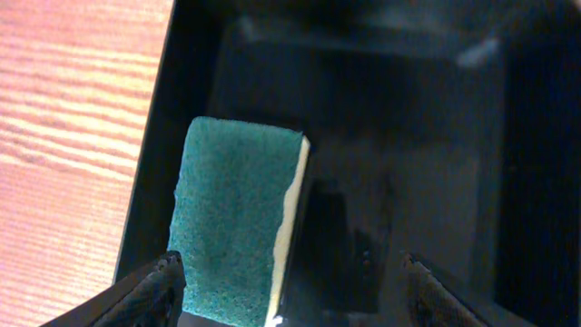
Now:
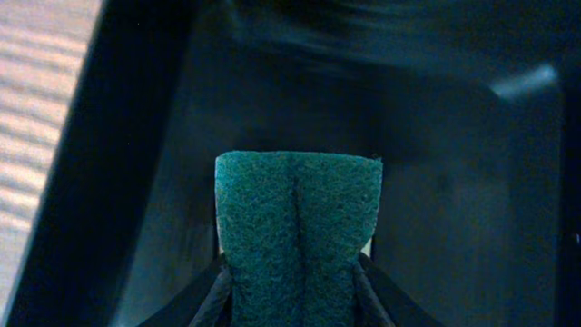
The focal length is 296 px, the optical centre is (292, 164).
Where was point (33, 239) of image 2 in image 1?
[142, 169]
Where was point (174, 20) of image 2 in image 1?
[209, 34]
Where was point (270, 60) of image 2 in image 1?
[277, 56]
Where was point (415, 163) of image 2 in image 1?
[387, 121]
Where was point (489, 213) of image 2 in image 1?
[447, 156]
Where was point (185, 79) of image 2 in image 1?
[219, 75]
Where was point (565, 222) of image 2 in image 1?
[508, 159]
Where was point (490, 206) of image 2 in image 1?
[448, 150]
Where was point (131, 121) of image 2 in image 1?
[187, 104]
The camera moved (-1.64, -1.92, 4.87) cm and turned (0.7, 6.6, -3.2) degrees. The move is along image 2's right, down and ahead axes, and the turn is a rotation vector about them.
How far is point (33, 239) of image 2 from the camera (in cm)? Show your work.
Same point in image 1: (142, 169)
Lens distortion: small
Corrected for the turn = (142, 169) rotated by (-0.7, -6.6, 3.2) degrees = (96, 163)
Shift in y = 163 - 239 = -76 px
Pixels from centre = 163 - 164 = -1 px
Depth = (focal length * move down - pixels from centre * move ahead) / shift = (296 * (-1.92) - (-1) * 4.87) / (-76) = (-568.32 - (-4.87)) / (-76) = -563.45 / (-76) = 7.4 cm
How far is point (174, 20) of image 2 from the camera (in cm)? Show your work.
Same point in image 1: (209, 34)
Lens distortion: small
Corrected for the turn = (209, 34) rotated by (-0.7, -6.6, 3.2) degrees = (179, 28)
Shift in y = 28 - 20 = 8 px, too small to triangulate
Depth by eye ~ 11.7 cm
